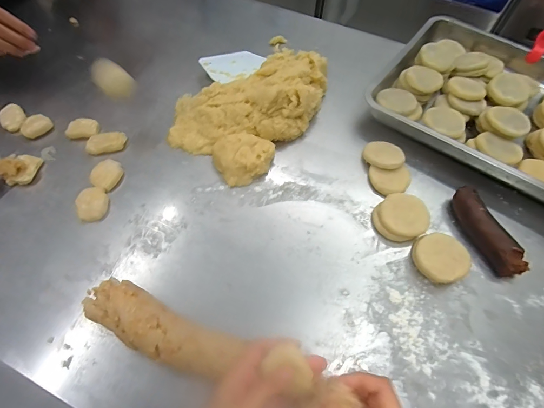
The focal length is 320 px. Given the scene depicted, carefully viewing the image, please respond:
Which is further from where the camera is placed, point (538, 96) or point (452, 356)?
point (538, 96)

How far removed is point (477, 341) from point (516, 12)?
1317 millimetres

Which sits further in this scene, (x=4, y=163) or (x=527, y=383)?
(x=4, y=163)

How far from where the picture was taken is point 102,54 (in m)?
0.626

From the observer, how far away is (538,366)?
35.3 cm

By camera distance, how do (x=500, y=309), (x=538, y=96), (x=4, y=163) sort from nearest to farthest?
(x=500, y=309), (x=4, y=163), (x=538, y=96)

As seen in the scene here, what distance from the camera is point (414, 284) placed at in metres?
0.395

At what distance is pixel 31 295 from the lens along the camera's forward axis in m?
0.365

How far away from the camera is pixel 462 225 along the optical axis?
43.7cm

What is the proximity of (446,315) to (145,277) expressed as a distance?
36.2 centimetres

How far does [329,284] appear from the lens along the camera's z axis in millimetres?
391

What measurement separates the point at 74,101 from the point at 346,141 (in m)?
0.481

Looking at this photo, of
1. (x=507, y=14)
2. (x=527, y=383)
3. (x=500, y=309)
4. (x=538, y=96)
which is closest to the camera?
(x=527, y=383)

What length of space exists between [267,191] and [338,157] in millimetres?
136

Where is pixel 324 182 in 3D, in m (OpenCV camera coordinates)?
(0.078, -0.033, 0.476)

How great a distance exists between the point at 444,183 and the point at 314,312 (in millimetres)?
283

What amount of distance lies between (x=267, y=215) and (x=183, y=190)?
0.410 ft

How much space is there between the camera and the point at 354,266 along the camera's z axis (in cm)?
40.3

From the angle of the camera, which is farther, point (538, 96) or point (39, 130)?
point (538, 96)

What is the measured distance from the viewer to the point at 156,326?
1.064 ft

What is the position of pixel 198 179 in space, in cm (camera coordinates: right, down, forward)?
(-10.8, -3.6, 46.2)

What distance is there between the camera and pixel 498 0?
1.117m

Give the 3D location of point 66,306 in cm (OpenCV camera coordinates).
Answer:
(-23.5, 11.7, 36.3)
